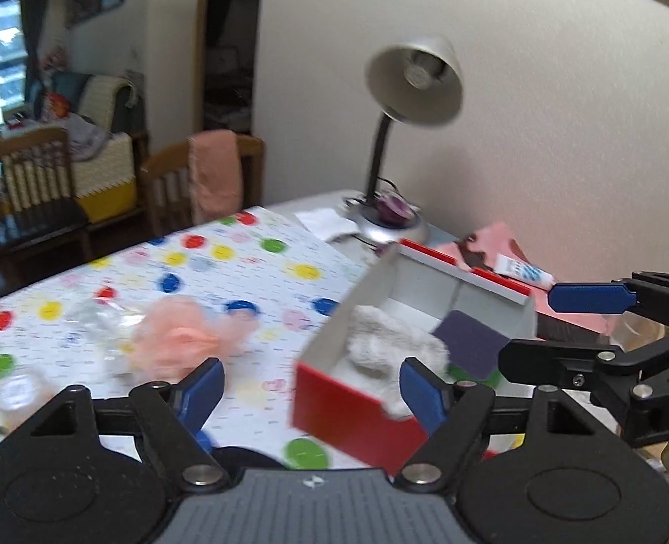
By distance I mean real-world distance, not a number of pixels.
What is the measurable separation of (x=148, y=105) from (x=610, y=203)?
80.56 inches

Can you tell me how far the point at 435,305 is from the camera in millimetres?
537

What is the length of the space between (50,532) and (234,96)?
3.630m

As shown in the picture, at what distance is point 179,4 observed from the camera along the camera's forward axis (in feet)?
4.849

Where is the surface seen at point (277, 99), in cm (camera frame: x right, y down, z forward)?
(-16.7, -52.7, 104.5)

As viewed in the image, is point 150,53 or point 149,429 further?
point 150,53

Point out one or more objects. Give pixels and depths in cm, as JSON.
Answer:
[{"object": "white tube", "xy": [522, 269], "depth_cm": 65.0}, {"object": "red-and-white box", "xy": [345, 407], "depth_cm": 31.2}, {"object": "pink bath pouf", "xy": [180, 336], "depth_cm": 33.4}, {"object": "purple sponge", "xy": [471, 342], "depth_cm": 43.3}, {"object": "white tissue", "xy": [323, 222], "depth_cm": 73.6}, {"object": "dotted tablecloth", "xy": [215, 266], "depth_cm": 58.1}]

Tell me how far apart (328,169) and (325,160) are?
0.090 feet

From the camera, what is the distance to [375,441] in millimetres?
318

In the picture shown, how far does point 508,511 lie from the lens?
45 millimetres

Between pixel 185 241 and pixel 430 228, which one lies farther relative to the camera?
pixel 430 228

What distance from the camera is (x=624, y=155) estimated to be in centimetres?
50.5

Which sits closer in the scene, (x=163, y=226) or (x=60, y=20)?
(x=163, y=226)

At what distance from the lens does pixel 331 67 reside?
2.869 ft

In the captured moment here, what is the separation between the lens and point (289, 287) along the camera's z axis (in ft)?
1.844

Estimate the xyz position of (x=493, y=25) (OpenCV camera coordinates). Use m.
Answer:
(0.321, -0.482, 0.570)

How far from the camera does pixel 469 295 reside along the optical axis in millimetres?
499

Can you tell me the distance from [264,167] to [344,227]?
619mm
